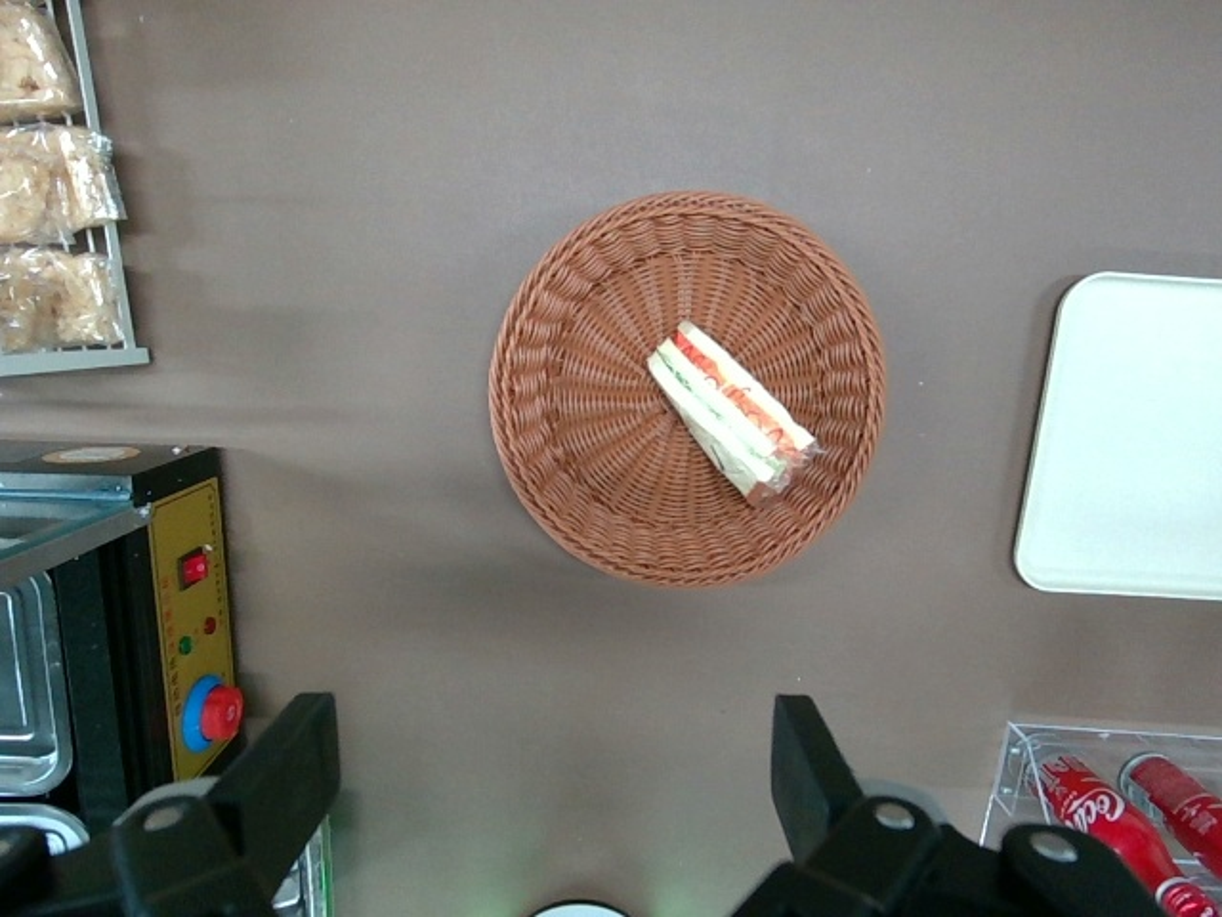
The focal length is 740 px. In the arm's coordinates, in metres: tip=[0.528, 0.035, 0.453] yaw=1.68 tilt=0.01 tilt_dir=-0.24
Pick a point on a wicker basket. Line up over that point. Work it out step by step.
Wicker basket: pixel (571, 440)
Going straight down, the gripper lands at: (599, 438)
Gap right in the image ≈ -0.022 m
Gap up in the image ≈ -0.002 m
Image right, in the arm's axes = (cos(yaw), sin(yaw)) = (cos(1.68), sin(1.68)) = (-0.109, 0.994)
Image up, in the arm's axes = (-sin(yaw), cos(yaw)) = (-0.994, -0.109)
Move = gap right · image right + gap up · image up = -0.022 · (-0.109, 0.994) + (-0.002) · (-0.994, -0.109) = (0.004, -0.022) m
New position = tip + move = (0.528, 0.035) + (0.004, -0.022) = (0.532, 0.013) m
Distance to move = √(0.004² + (-0.022)²) = 0.022 m
Lined up to begin with (within 0.02 m)? 0.022 ≥ 0.02, so no
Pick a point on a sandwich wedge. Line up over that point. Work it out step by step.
Sandwich wedge: pixel (732, 409)
Going straight down, the gripper lands at: (599, 438)
Gap right in the image ≈ 0.094 m
Gap up in the image ≈ 0.030 m
Image right, in the arm's axes = (cos(yaw), sin(yaw)) = (cos(1.68), sin(1.68)) = (-0.109, 0.994)
Image up, in the arm's axes = (-sin(yaw), cos(yaw)) = (-0.994, -0.109)
Move = gap right · image right + gap up · image up = 0.094 · (-0.109, 0.994) + 0.030 · (-0.994, -0.109) = (-0.040, 0.090) m
New position = tip + move = (0.528, 0.035) + (-0.040, 0.090) = (0.488, 0.125) m
Distance to move = √((-0.040)² + 0.090²) = 0.098 m
Lined up to begin with (within 0.02 m)? 0.098 ≥ 0.02, so no
